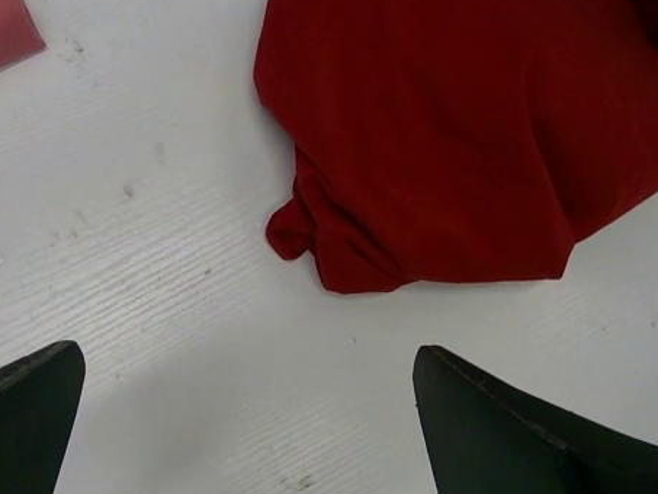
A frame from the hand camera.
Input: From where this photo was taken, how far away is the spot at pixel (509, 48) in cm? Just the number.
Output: 30.5
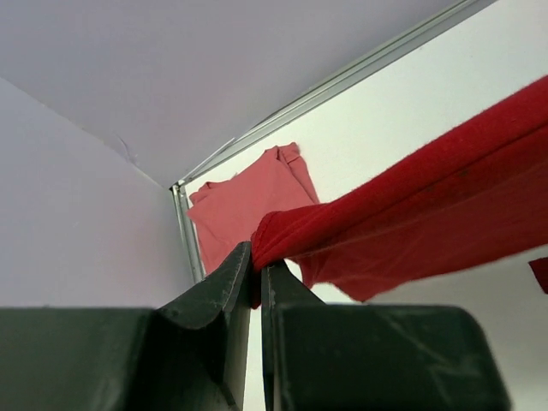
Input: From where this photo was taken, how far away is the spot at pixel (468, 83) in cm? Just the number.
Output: 61.5
